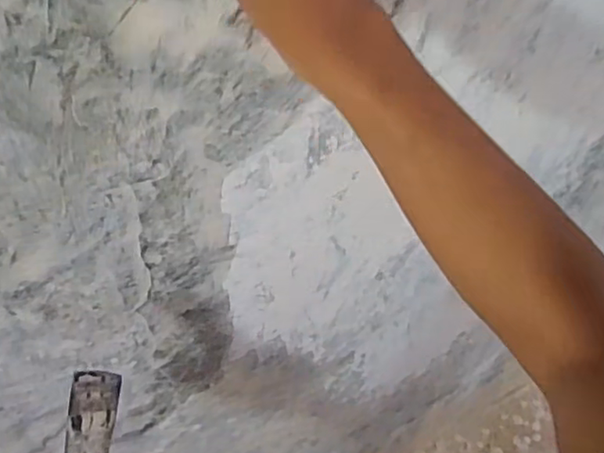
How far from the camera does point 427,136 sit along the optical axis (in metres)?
0.334

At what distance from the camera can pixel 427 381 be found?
124.0cm

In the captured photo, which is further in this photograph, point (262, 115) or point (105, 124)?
point (262, 115)

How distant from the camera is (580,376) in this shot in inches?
13.30

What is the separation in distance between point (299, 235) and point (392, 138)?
308 millimetres

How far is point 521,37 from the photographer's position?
23.70 inches

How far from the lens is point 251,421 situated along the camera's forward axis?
0.931 meters

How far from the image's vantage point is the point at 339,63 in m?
0.318

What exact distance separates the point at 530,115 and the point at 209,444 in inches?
24.19

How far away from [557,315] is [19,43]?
33.2 cm

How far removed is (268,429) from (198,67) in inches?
28.27

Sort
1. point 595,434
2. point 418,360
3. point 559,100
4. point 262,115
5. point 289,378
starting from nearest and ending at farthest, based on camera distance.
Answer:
point 595,434 < point 262,115 < point 559,100 < point 289,378 < point 418,360

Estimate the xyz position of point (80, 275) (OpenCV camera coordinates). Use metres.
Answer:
(-0.181, 0.040, 0.505)

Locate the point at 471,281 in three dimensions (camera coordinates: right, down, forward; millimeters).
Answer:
(99, 32, 368)

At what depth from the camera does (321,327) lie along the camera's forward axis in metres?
0.824

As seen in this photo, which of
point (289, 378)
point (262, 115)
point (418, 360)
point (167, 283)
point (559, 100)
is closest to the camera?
point (262, 115)

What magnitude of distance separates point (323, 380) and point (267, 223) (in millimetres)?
463

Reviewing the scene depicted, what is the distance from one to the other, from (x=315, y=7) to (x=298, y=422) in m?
0.869

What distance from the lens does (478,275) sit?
0.362m

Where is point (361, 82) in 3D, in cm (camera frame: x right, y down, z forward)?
(3.0, -7.4, 32.3)

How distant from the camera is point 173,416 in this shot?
0.770 m

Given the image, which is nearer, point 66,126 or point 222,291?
point 66,126
